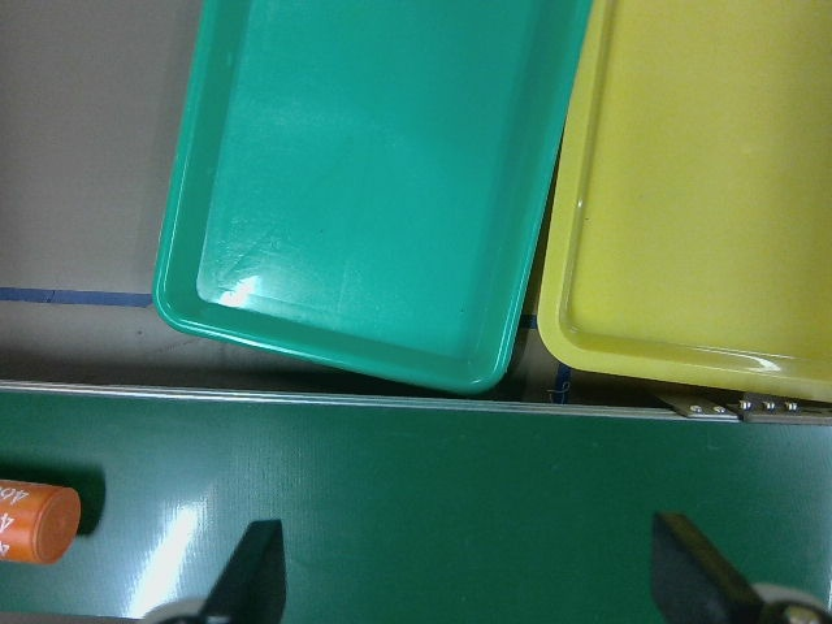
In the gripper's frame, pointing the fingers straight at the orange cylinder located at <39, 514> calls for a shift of 23.0 centimeters left and 7.8 centimeters down.
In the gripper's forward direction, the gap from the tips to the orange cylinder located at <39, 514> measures 17.6 centimeters.
